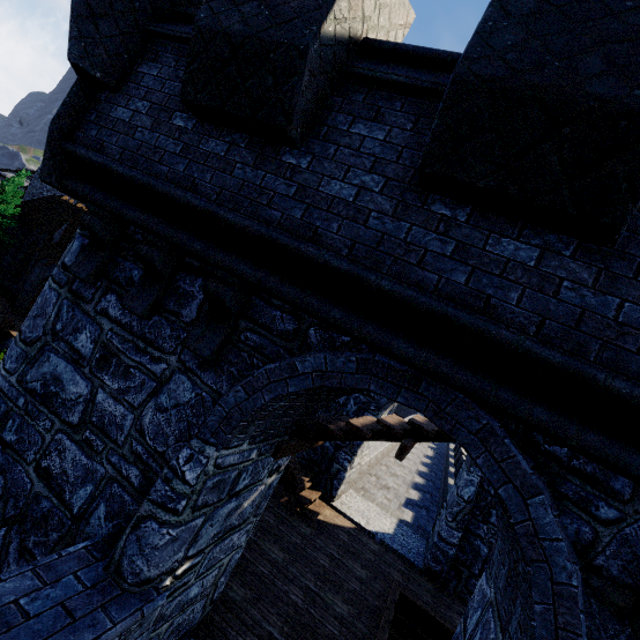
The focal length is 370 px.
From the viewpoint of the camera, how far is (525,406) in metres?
2.43

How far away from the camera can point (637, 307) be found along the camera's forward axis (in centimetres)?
226

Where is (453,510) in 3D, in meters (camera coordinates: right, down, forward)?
(3.49, 4.94, 9.63)

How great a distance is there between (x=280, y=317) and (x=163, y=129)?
2433 mm

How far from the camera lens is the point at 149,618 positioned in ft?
11.2

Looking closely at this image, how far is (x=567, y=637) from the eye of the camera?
2400 mm

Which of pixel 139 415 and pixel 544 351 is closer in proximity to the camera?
pixel 544 351

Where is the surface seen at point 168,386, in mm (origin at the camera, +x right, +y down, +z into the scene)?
(-1568, 683, 3928)

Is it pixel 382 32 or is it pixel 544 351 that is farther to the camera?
pixel 382 32

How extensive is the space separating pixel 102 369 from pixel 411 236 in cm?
366

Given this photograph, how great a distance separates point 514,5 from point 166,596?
5957 mm

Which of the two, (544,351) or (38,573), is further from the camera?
(38,573)

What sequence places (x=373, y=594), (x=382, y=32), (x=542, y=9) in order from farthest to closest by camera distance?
(x=373, y=594) → (x=382, y=32) → (x=542, y=9)

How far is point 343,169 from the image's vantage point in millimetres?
3173

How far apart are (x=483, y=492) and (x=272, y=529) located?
5.53 m

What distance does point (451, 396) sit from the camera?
2.91 m

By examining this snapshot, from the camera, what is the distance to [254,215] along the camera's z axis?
3388 mm

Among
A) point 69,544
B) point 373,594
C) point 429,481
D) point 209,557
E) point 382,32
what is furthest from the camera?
point 429,481

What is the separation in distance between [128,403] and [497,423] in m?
3.61

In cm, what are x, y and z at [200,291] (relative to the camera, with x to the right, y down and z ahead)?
(-128, -31, 403)

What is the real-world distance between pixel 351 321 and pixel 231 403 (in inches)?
57.5

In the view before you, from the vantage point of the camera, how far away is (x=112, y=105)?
14.4 ft

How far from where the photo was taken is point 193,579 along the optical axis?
14.3 feet
